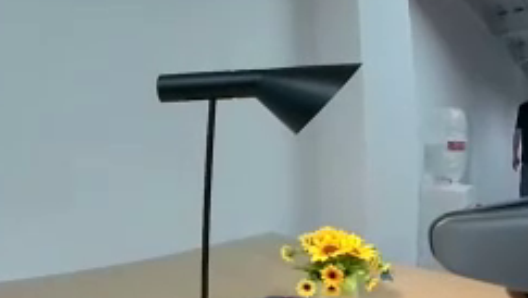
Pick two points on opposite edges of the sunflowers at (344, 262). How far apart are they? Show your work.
Physical size ≈ 19.7 cm
Edges: (285, 262), (385, 262)
Size in the image = 385 - 285 = 100 px
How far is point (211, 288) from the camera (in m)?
0.732
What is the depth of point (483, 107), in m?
3.122
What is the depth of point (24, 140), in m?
0.707
